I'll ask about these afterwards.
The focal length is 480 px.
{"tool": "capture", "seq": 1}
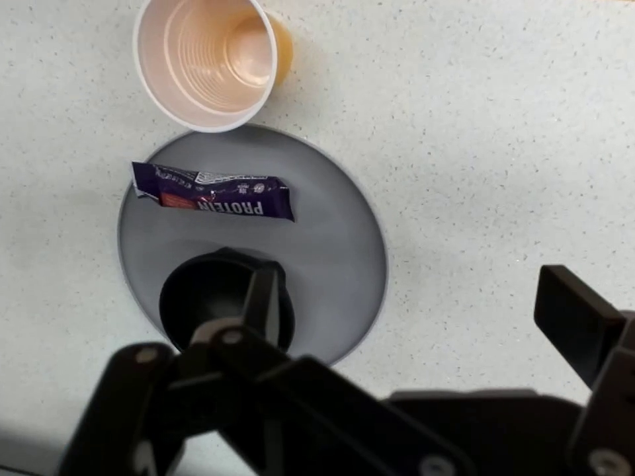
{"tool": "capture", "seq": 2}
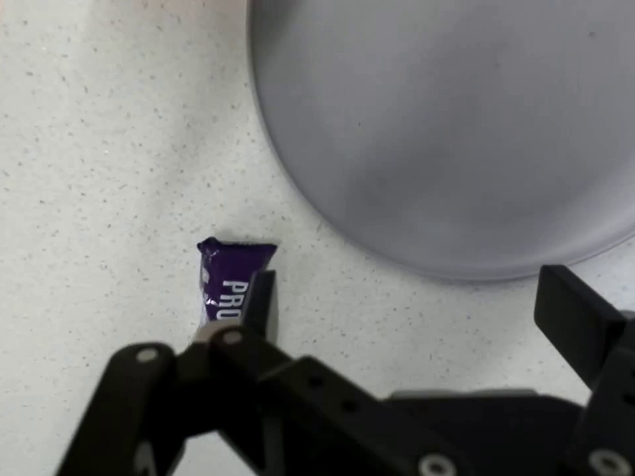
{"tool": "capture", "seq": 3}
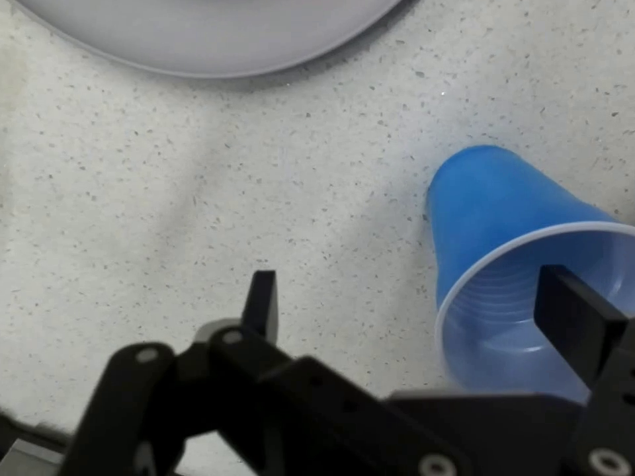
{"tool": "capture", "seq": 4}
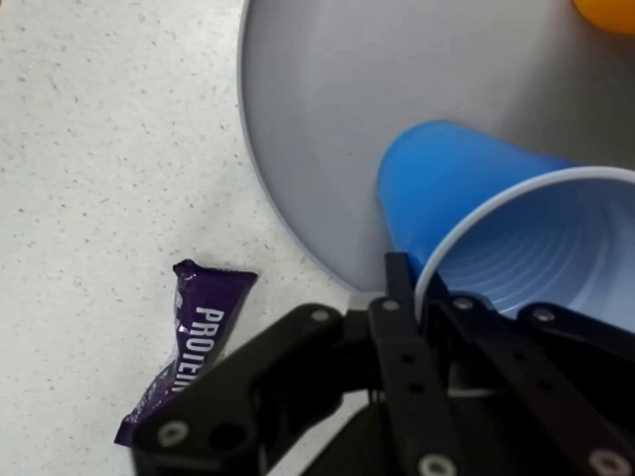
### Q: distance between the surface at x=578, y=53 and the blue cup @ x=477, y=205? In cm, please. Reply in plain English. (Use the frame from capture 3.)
I'd say 11.0cm.

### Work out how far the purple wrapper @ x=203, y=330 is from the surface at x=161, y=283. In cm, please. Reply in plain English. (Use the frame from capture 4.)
Roughly 4.6cm.

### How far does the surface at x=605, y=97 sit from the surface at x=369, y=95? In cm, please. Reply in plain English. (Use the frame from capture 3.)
The distance is about 12.4cm.

